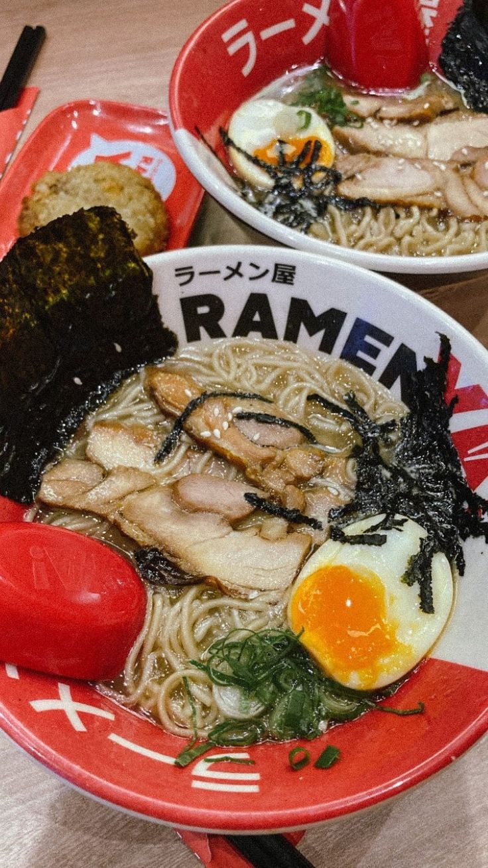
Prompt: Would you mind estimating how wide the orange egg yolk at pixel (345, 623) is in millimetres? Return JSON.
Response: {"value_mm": 27}

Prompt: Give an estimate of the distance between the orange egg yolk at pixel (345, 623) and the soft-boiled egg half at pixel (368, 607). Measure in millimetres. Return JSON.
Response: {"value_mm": 8}

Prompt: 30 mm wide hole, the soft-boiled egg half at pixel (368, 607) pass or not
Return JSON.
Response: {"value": false}

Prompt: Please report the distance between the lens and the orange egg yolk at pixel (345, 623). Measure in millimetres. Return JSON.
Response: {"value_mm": 256}

